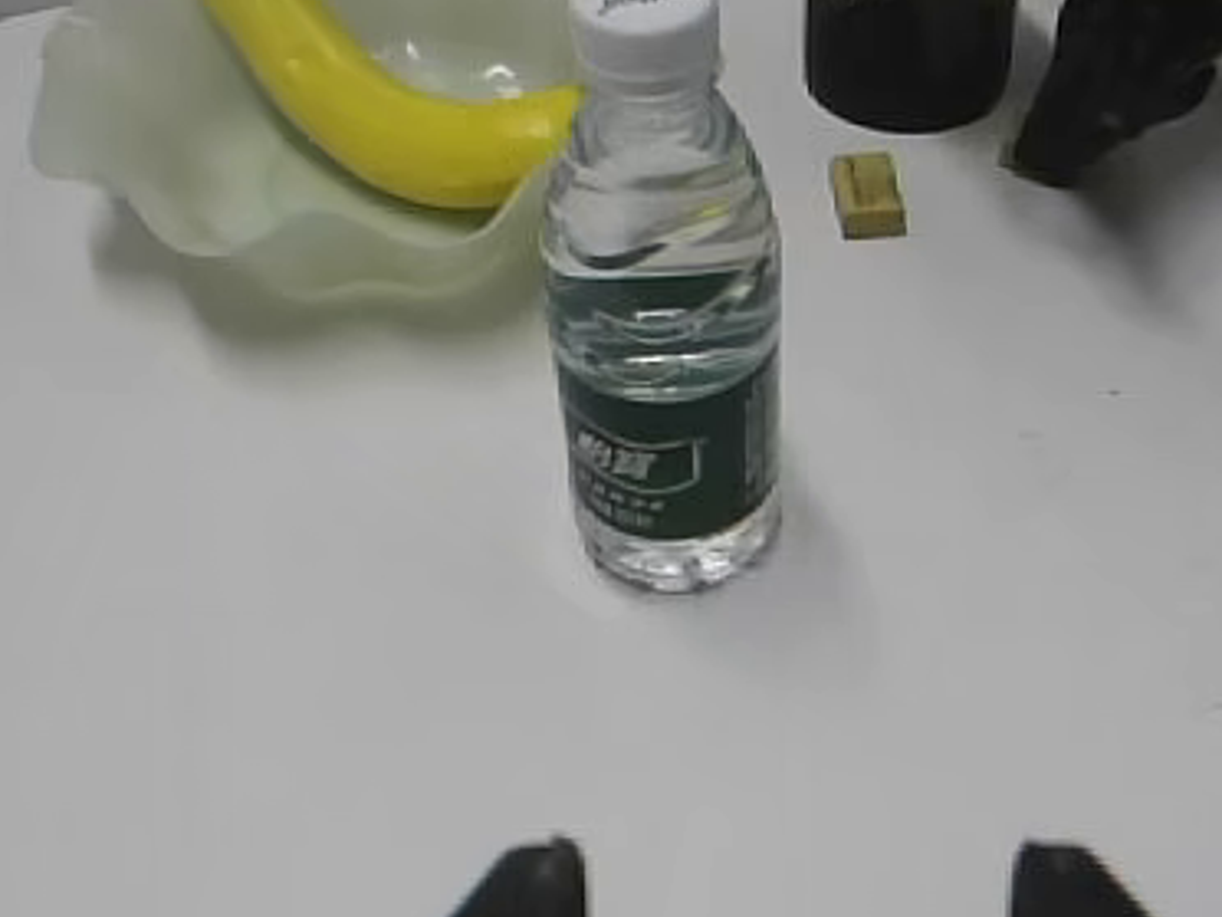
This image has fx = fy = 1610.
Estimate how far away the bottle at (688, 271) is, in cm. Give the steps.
Real size ≈ 5.6 cm
Endpoints: (543, 271), (780, 271)
Size in pixels = 780 - 543 = 237 px
Depth = focal length × real size / size in pixels = 1610 × 5.6 / 237 = 38.0 cm
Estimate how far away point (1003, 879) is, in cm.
38.9
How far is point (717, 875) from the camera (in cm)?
39.0
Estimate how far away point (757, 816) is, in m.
0.401
